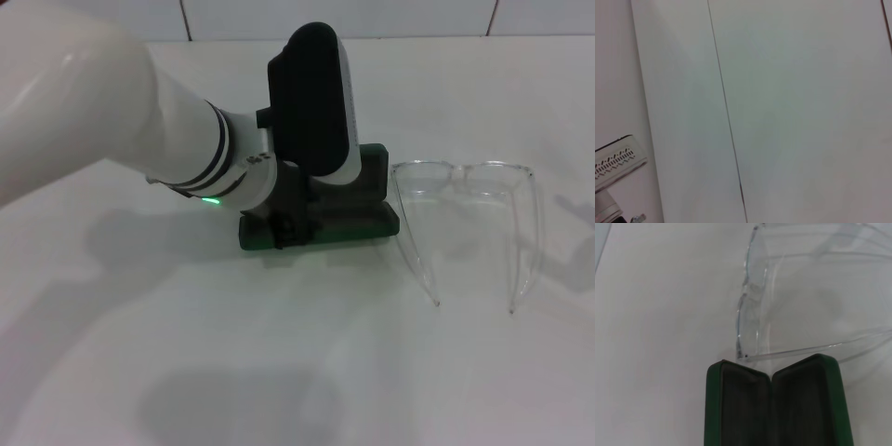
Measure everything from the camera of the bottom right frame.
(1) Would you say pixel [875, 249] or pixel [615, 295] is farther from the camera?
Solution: Pixel [615, 295].
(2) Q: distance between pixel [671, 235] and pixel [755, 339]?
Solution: 20.9 cm.
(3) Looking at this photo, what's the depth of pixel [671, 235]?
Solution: 39.4 cm.
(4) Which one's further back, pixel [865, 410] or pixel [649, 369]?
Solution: Pixel [649, 369].
